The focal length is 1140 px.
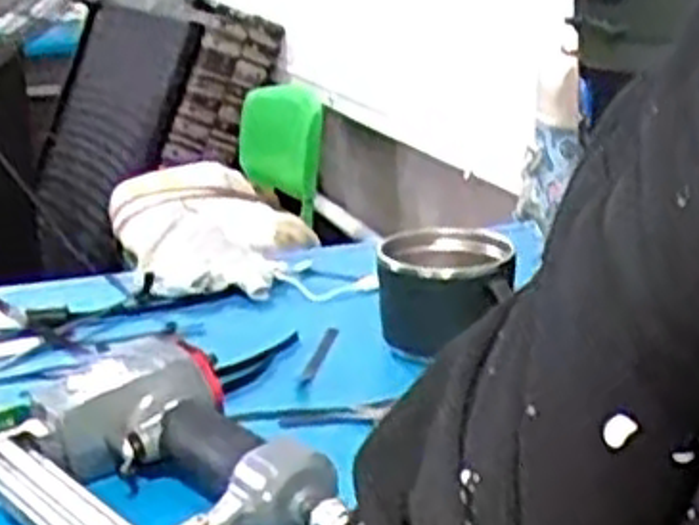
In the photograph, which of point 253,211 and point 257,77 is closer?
point 253,211

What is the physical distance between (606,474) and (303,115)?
180.0 cm

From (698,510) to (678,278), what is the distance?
0.047 meters

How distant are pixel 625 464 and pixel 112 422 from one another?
0.499 meters

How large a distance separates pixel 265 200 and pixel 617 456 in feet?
6.346

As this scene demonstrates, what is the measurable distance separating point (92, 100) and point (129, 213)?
2.612 ft

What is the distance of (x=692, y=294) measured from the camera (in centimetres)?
22.8

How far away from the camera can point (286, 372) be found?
88.1 cm

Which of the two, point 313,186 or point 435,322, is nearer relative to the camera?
point 435,322

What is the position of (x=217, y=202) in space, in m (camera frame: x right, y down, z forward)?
(-0.247, -0.113, 2.150)

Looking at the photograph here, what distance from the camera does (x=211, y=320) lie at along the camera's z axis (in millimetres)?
980

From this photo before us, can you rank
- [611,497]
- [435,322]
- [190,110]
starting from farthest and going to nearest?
1. [190,110]
2. [435,322]
3. [611,497]

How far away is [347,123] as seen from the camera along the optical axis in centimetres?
204.8

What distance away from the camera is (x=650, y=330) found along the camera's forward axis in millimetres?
233

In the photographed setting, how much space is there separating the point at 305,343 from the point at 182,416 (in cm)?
27.0

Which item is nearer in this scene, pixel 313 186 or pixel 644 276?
pixel 644 276

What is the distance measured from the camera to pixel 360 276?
107.3 centimetres

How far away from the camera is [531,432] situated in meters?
0.251

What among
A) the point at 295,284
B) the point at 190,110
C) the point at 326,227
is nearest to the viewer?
the point at 295,284

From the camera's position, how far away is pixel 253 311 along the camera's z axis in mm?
999

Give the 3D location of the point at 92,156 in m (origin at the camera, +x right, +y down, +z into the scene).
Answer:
(-0.598, -0.248, 2.692)

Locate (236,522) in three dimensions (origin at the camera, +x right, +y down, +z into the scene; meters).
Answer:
(-0.058, 0.134, 0.590)

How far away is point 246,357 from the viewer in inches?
35.33
